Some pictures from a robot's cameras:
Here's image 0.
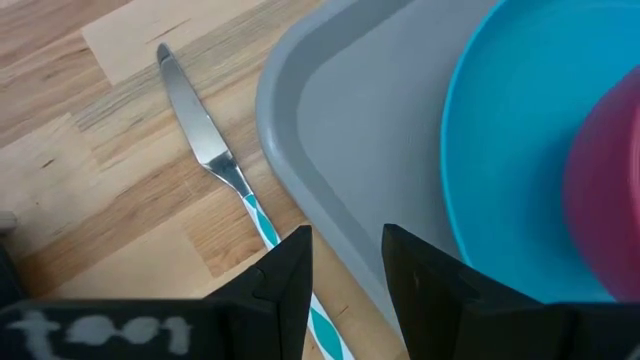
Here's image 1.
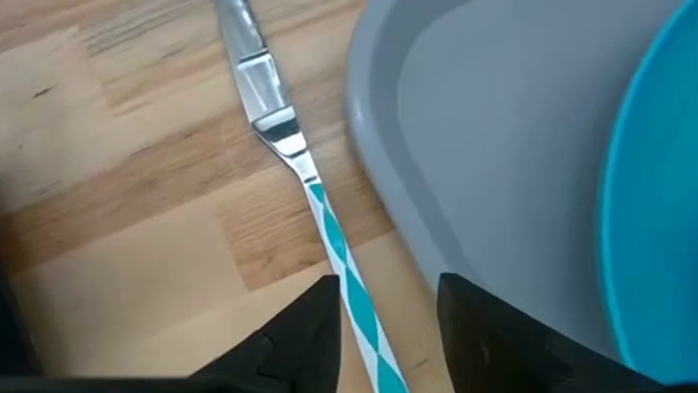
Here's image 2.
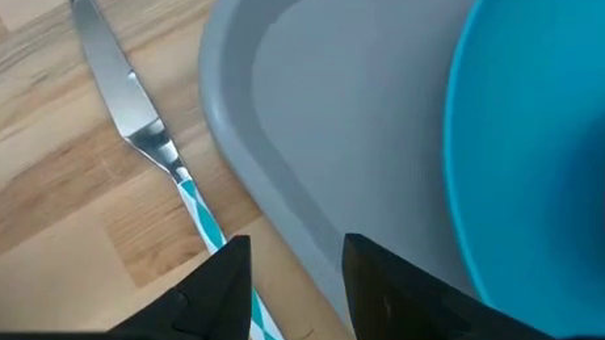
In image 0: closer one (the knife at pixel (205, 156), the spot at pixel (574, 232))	spot at pixel (574, 232)
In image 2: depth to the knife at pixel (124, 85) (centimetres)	18.7
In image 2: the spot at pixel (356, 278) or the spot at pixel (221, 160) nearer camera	spot at pixel (356, 278)
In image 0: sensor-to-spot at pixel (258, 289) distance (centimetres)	6.4
